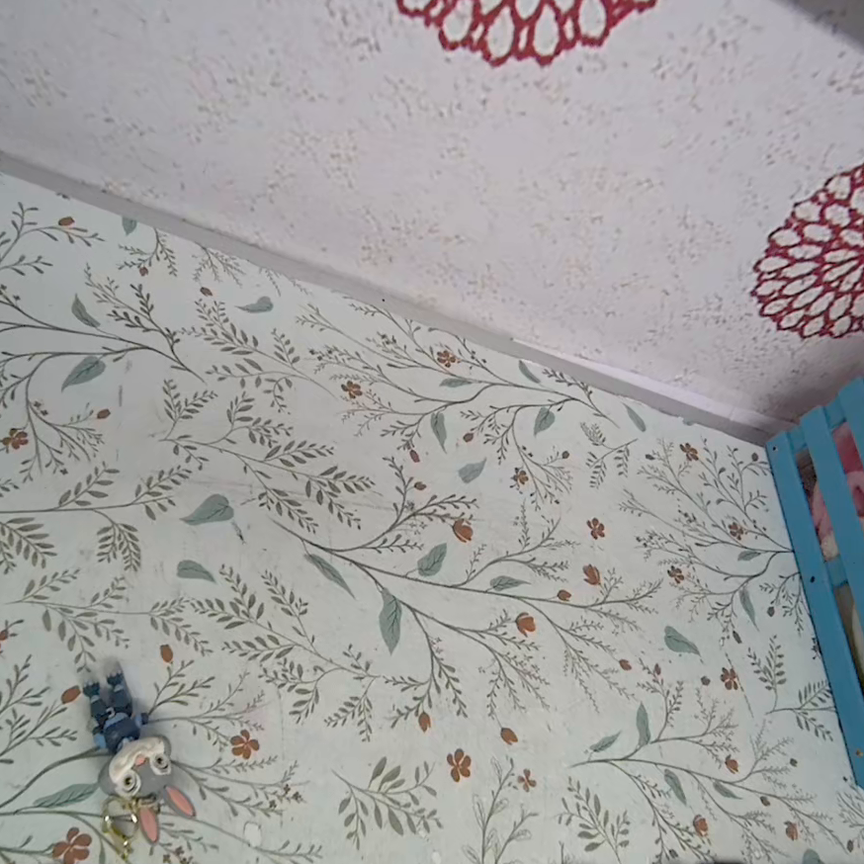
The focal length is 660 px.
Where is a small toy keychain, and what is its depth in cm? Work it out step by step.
Location: (135, 778)
Edge pixels: (91, 682), (156, 841)
Span in pixels = sqrt((156 - 91)^2 + (841 - 682)^2) = 172 px
True span: about 8.4 cm
Depth = focal length * true span / span in pixels = 660 * 8.4 / 172 = 32.2 cm
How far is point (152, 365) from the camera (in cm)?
44.6
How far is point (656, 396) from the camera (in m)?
0.638
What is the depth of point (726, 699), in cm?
49.4
